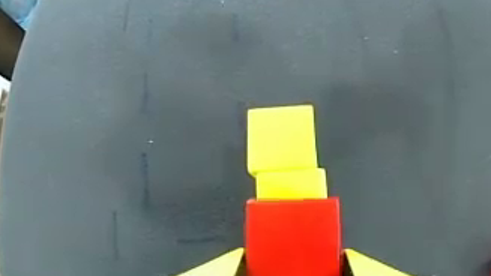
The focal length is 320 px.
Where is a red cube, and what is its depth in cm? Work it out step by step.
Location: (295, 246)
Endpoints: (247, 242), (340, 242)
Span in pixels = 340 - 247 = 93 px
Real span: about 3.5 cm
Depth = focal length * real span / span in pixels = 320 * 3.5 / 93 = 12.0 cm
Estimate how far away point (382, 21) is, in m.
0.26
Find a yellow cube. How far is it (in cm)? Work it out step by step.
Location: (281, 134)
Endpoints: (249, 142), (314, 137)
Span in pixels = sqrt((314 - 249)^2 + (142 - 137)^2) = 65 px
Real span: about 3.0 cm
Depth = focal length * real span / span in pixels = 320 * 3.0 / 65 = 14.8 cm
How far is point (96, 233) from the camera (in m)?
0.22
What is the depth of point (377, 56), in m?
0.25
